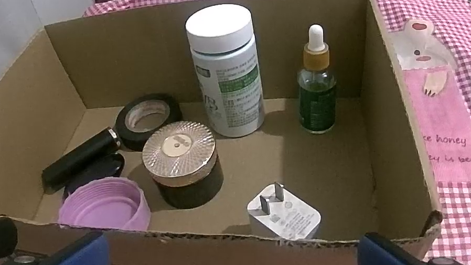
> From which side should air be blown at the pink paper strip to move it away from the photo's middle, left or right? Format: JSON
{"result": "left"}
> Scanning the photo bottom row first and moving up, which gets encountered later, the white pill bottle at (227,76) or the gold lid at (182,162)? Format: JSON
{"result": "the white pill bottle"}
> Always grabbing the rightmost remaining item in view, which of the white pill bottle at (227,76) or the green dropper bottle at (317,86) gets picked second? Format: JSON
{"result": "the white pill bottle"}
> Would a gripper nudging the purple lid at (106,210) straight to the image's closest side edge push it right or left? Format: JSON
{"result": "left"}
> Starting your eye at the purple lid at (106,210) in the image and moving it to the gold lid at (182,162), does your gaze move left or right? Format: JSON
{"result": "right"}
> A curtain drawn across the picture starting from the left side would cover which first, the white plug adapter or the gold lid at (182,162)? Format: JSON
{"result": "the gold lid"}
